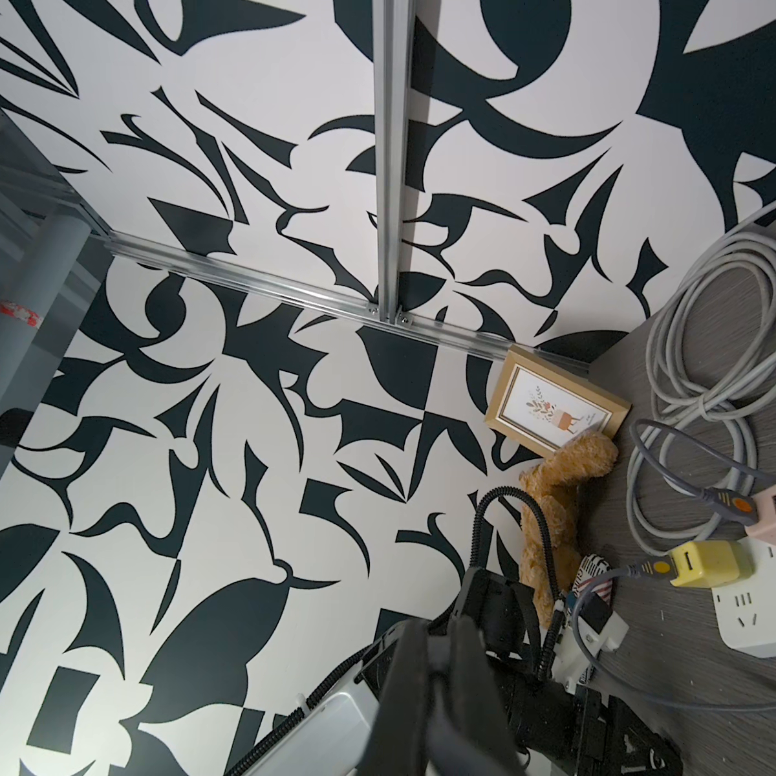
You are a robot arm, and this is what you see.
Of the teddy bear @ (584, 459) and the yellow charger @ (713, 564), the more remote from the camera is the teddy bear.
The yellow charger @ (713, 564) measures 34 mm across.
